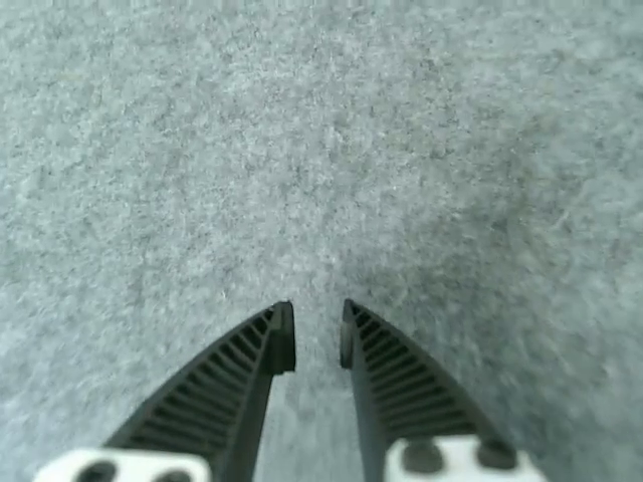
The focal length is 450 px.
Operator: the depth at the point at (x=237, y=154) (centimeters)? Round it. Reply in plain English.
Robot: The estimated depth of the point at (x=237, y=154) from the camera is 22 centimeters.
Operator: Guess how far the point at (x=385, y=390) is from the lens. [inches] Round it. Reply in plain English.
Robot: In this image, the depth of the point at (x=385, y=390) is roughly 4 inches.
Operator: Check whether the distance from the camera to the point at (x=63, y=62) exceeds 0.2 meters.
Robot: yes
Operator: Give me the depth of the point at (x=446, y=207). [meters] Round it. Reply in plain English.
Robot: From the viewpoint of this photo, the point at (x=446, y=207) is 0.20 meters away.
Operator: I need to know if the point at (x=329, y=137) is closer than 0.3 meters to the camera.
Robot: yes
